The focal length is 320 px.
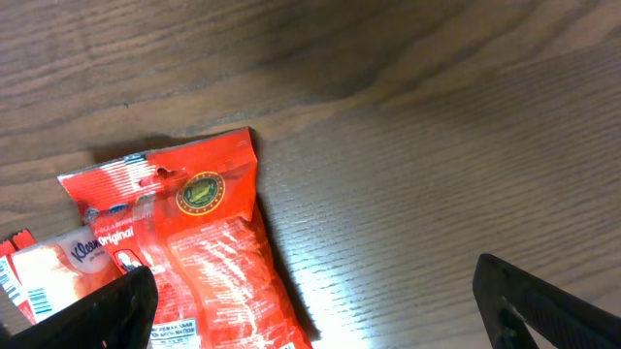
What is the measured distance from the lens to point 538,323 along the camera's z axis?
0.070m

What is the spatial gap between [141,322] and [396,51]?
7.49 inches

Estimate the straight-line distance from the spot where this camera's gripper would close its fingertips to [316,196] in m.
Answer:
0.113

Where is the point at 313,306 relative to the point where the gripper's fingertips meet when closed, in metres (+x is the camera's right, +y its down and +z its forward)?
(0.004, 0.057, 0.119)

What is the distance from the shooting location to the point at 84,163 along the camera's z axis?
206 mm

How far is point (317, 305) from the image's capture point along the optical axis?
0.703ft

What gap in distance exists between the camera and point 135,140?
204mm

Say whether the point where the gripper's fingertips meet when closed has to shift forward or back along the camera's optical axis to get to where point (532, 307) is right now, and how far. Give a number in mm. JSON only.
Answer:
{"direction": "back", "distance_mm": 24}

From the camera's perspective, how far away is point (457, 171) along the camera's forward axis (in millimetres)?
204

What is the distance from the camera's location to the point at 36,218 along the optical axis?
0.210m

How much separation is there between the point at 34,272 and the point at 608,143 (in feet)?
1.125

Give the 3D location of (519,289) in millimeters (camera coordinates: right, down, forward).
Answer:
(51, 28, 75)

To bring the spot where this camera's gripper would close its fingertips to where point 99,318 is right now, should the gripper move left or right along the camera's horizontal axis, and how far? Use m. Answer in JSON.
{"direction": "left", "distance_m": 0.047}

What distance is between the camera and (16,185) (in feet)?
0.681

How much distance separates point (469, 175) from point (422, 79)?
0.069 m

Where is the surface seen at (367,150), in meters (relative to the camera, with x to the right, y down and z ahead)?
(0.038, -0.014, 0.203)

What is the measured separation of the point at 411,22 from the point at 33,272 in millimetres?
253

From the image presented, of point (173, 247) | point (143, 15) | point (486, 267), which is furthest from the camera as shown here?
point (143, 15)

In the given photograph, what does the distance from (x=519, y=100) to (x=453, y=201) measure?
76mm

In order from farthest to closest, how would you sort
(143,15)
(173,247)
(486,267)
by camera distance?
1. (143,15)
2. (173,247)
3. (486,267)

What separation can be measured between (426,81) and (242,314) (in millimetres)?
180

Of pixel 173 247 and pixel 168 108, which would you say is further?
pixel 168 108

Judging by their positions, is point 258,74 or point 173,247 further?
point 258,74

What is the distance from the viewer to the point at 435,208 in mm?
206

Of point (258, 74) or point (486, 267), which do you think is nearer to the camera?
point (486, 267)

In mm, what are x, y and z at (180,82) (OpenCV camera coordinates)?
(-81, -57, 200)

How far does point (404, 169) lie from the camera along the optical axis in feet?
0.669
